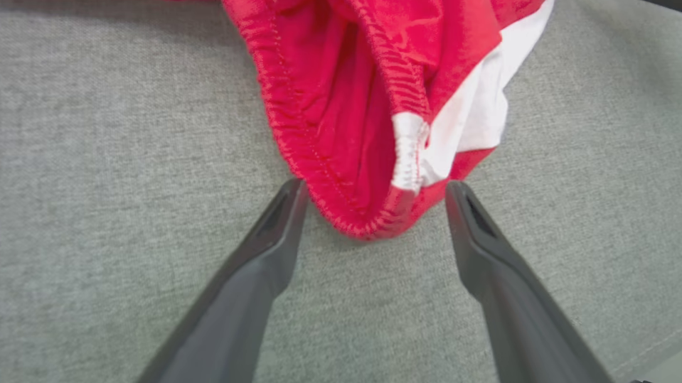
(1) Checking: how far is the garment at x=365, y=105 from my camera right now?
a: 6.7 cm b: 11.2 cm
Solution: b
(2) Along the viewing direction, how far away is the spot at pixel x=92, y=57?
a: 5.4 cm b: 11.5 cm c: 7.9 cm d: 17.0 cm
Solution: b
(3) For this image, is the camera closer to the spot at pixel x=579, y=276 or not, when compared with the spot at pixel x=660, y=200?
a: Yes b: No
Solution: a
